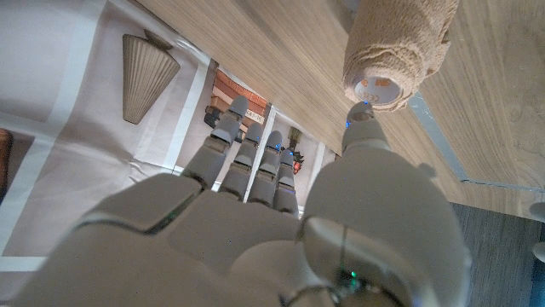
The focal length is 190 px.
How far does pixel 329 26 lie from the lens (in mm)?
202

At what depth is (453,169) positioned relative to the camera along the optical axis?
37.6 centimetres

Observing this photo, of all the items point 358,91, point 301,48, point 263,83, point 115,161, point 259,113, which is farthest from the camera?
point 259,113

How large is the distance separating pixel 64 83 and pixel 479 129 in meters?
0.571

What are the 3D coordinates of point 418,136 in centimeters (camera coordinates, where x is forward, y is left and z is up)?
(32.3, -24.3, 3.6)

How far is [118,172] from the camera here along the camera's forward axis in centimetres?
30.1

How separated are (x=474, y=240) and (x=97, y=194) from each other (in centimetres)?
200.2

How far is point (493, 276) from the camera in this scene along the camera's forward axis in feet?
4.213

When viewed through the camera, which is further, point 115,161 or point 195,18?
point 115,161

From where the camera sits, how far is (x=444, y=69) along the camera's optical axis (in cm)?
19.4

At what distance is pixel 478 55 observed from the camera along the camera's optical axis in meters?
0.169

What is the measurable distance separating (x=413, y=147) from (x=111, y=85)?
0.525 m

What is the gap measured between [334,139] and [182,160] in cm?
34.9

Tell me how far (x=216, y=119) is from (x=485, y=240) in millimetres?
1926

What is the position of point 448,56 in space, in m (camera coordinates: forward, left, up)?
(0.181, -0.165, 0.091)

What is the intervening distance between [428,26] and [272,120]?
34.4 centimetres

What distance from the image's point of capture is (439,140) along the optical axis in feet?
1.007

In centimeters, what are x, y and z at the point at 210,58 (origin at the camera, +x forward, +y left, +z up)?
(36.4, 12.5, 18.0)

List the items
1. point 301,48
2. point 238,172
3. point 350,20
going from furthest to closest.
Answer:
point 301,48, point 350,20, point 238,172

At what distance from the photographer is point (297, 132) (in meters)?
0.491

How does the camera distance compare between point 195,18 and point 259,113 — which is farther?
point 259,113

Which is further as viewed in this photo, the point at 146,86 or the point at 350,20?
the point at 146,86

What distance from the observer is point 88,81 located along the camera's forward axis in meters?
0.278
